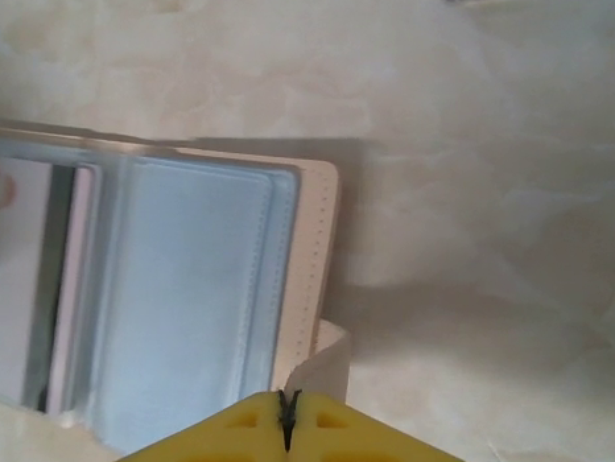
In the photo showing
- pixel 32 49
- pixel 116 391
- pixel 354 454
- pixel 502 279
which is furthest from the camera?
pixel 32 49

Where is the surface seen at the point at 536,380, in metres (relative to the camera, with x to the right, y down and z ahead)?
(0.057, 0.037, 0.131)

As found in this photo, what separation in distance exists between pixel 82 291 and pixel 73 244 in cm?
1.6

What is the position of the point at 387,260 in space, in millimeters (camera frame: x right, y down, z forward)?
(22, 8, 146)

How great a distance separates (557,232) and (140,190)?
4.79 inches

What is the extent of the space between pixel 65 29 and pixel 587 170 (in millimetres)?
183

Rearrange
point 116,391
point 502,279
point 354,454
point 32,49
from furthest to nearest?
point 32,49
point 116,391
point 502,279
point 354,454

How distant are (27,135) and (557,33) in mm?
185

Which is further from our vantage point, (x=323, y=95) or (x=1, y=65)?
(x=1, y=65)

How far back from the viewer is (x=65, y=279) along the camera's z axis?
17.8 cm

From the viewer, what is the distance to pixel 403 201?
14.4 cm

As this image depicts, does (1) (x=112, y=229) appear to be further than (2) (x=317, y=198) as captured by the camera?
Yes

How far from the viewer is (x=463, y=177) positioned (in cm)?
13.9

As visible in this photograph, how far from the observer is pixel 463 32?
13.9 centimetres

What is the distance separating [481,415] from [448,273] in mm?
37

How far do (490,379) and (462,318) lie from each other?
17 millimetres

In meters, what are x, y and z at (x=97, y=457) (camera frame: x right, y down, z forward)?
(-0.075, 0.081, 0.181)

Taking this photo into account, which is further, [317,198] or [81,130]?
[81,130]

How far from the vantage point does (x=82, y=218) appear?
17.5 centimetres

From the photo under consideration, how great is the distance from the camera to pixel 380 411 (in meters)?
0.145

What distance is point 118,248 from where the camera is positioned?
0.555 feet

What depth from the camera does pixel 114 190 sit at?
0.562 ft

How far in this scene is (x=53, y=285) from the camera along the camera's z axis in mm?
178
